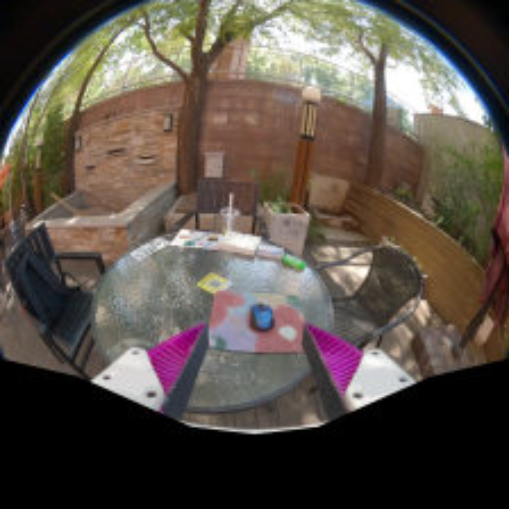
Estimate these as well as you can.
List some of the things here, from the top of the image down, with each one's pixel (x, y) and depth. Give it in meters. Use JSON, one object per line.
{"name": "lamp post", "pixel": [312, 94], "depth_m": 1.717}
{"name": "black metal chair", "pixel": [212, 196], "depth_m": 1.452}
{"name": "white planter", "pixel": [289, 230], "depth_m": 2.067}
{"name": "white book", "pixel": [185, 237], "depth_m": 0.855}
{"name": "white book", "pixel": [244, 244], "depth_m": 0.805}
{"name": "white book", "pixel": [264, 251], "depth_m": 0.804}
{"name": "black metal chair", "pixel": [394, 278], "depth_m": 0.890}
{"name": "yellow card", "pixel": [212, 282], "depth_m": 0.622}
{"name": "colorful mouse pad", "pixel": [228, 319], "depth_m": 0.500}
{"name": "blue computer mouse", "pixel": [262, 319], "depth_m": 0.474}

